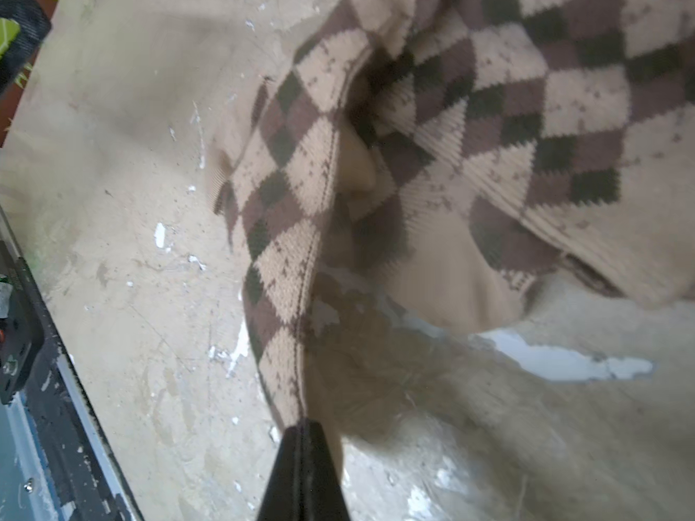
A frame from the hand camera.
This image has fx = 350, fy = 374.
The image puts pixel (422,120) at a depth of 139 millimeters.
Pixel (566,123) is at a depth of 117 millimeters.
Measured in 3D, the distance from pixel (384,206) to pixel (160,391) is 169 millimeters.
Straight-line distance, pixel (650,481) to pixel (103,467): 271 millimeters.
The actual distance between pixel (422,120) and pixel (566,123) is close to 45 millimeters.
The distance from the camera to pixel (160,391) is 202 millimeters.
Looking through the camera, pixel (384,206) is about 146 millimeters away.
Along the camera's viewing axis, pixel (650,481) is 108 millimeters out.
